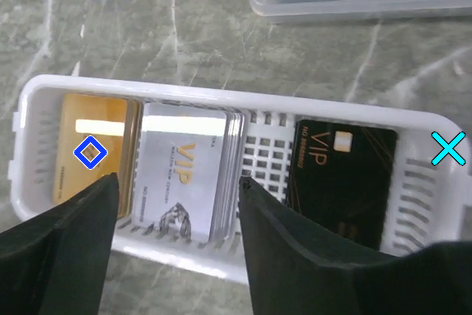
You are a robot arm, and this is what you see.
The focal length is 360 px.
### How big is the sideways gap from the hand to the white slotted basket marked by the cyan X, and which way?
13.5 centimetres to the right

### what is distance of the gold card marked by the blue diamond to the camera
26.2 centimetres

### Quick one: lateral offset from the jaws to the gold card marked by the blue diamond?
6.8 centimetres to the left

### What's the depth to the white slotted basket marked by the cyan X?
17.7 centimetres

